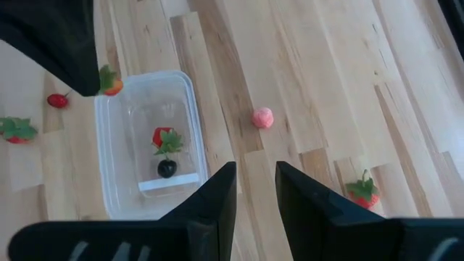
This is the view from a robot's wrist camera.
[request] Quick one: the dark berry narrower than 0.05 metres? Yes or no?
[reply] Yes.
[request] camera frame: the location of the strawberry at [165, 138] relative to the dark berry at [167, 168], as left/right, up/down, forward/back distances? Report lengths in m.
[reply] 0.000 to the left; 0.040 up; 0.008 back
